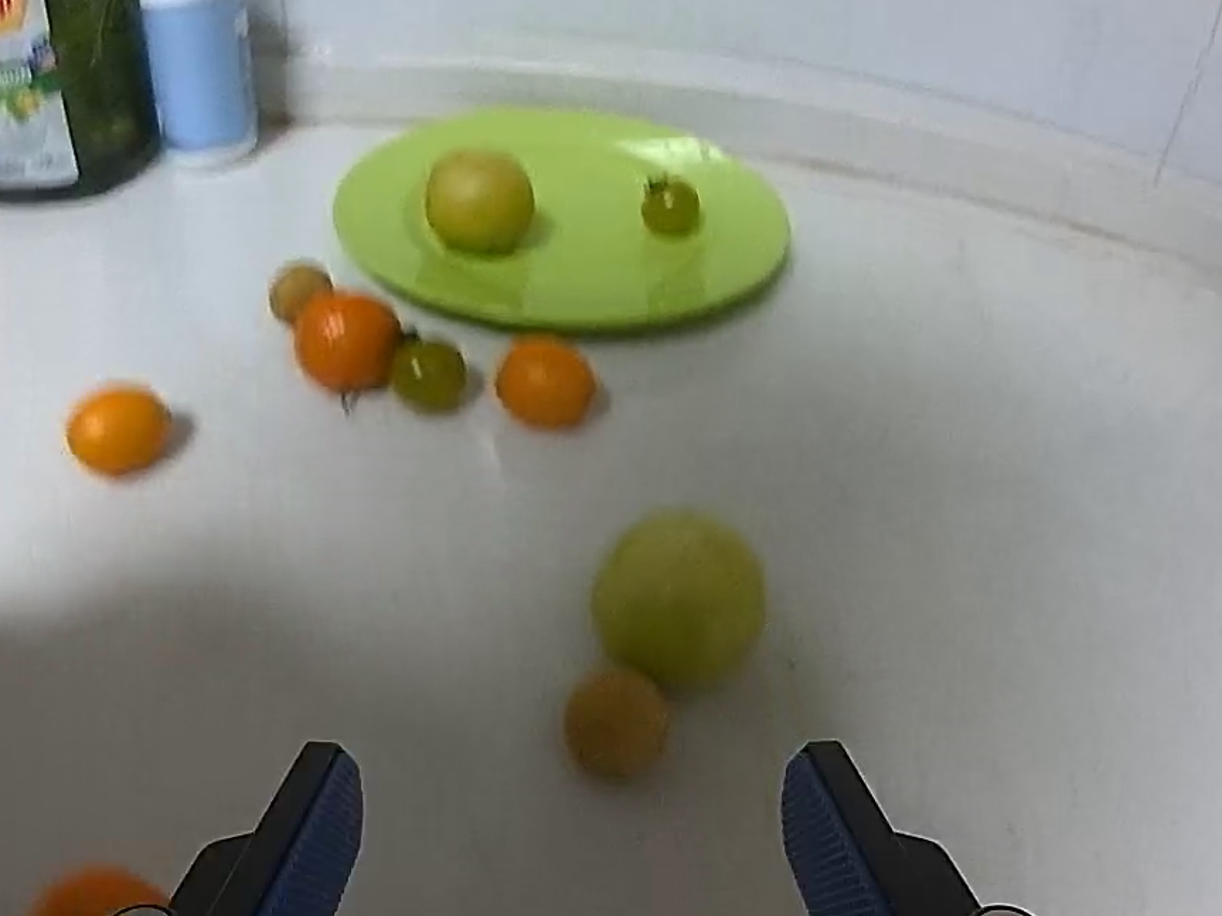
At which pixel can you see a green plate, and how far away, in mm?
(744, 269), 382 mm

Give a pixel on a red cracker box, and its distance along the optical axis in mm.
I don't see any red cracker box in this image.

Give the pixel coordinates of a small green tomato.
(671, 207)

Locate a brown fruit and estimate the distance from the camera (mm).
(616, 721), 221 mm

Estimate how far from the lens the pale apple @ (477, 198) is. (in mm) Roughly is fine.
approx. 367 mm

